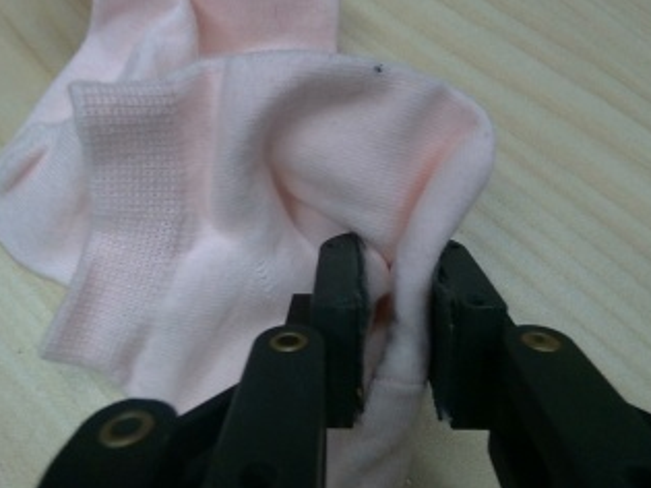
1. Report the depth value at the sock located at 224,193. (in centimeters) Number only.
9.4
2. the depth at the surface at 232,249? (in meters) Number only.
0.095
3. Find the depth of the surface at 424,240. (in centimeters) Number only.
8.8
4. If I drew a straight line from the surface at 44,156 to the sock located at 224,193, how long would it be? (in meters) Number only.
0.040
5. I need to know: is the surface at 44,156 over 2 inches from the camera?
yep
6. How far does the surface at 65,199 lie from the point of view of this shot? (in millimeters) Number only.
96
